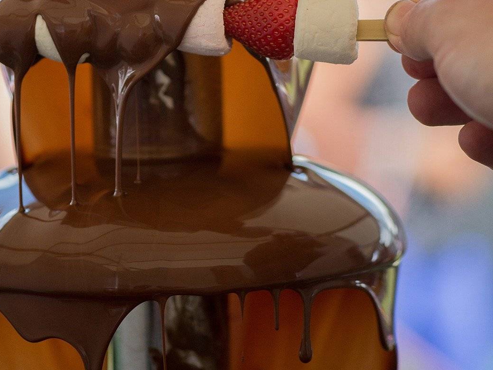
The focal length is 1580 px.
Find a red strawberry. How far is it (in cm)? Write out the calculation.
Pixel: (265, 22)
Edges: (226, 35), (296, 6)
Size in pixels = √((296 − 226)² + (35 − 6)²) = 76 px
Actual size ≈ 2.7 cm
Distance = focal length × actual size ÷ size in pixels = 1580 × 2.7 ÷ 76 = 56.1 cm
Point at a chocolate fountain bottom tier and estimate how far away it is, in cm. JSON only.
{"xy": [164, 232], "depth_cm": 56.5}
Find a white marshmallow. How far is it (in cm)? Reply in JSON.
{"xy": [327, 26], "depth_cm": 54.3}
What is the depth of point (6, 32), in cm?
56.9
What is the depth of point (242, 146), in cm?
62.6
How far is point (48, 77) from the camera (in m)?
0.640
